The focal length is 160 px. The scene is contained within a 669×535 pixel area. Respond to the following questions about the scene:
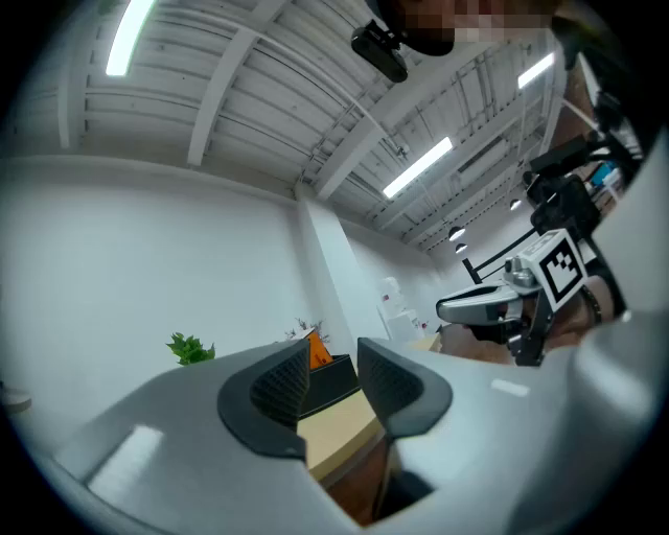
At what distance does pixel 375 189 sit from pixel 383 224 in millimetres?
919

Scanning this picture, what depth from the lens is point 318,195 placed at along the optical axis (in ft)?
6.914

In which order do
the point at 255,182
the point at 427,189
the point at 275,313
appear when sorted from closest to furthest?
the point at 275,313 → the point at 255,182 → the point at 427,189

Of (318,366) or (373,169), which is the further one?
(373,169)

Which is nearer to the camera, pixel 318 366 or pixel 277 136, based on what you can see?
pixel 318 366

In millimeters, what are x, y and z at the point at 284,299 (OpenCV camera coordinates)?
(-455, 306, 1365)

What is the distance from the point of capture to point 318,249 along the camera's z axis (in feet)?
5.416

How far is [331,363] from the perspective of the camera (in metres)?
0.322

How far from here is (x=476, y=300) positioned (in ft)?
0.453

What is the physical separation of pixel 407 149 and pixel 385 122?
1.516ft

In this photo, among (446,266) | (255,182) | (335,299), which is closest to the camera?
(335,299)

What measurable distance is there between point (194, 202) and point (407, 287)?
3.765 metres

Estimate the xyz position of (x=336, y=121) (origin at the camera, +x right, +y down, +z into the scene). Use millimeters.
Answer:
(8, -1759, 1527)

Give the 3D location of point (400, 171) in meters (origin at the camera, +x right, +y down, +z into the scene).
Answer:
(1.212, -1.739, 2.546)

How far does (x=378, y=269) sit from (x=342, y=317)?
67.08 inches

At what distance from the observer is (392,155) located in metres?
2.187

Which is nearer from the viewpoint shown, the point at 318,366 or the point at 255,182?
the point at 318,366

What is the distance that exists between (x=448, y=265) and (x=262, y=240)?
6278 mm

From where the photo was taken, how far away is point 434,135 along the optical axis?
1.921 metres

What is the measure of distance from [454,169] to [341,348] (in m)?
3.669

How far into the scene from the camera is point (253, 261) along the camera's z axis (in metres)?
1.335

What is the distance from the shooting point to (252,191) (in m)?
1.634

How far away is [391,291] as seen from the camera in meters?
1.820
